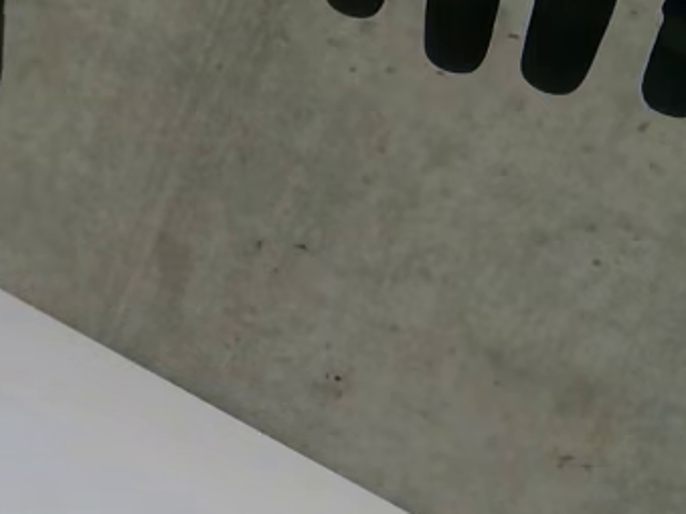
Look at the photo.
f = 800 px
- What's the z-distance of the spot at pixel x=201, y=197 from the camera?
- Its depth is about 708 mm.
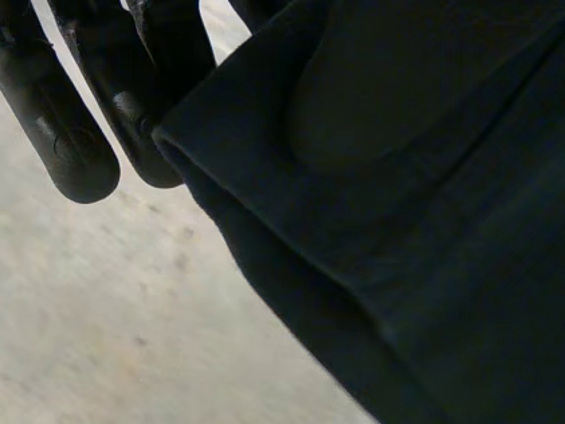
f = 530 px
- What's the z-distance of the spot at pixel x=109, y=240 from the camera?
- Its depth is about 675 mm.
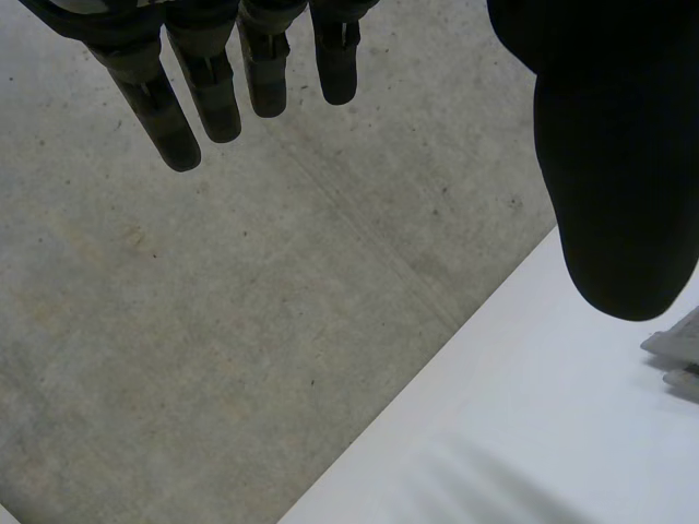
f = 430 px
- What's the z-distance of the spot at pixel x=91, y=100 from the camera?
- Its depth is about 579 mm.
